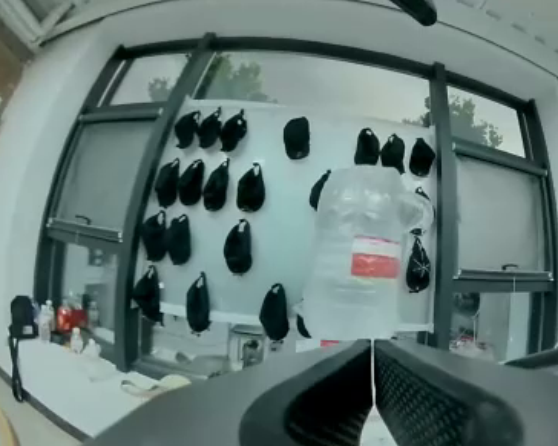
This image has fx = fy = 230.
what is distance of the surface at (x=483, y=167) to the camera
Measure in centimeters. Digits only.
101.5

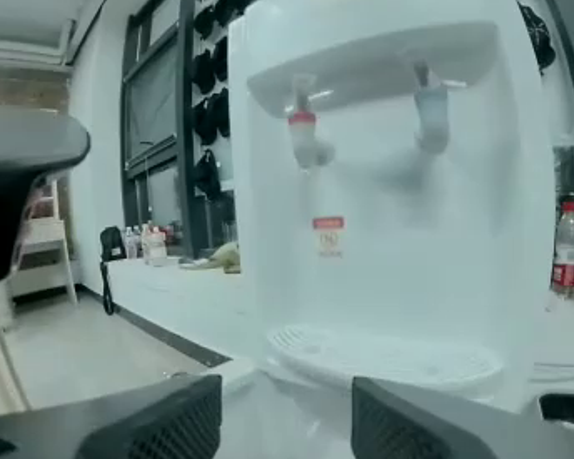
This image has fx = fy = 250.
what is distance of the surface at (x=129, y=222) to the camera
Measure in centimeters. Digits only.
189.2

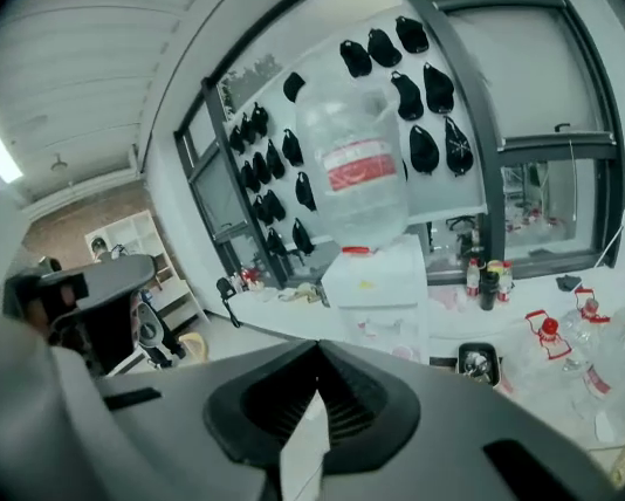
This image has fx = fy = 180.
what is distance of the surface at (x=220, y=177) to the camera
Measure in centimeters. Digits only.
158.0

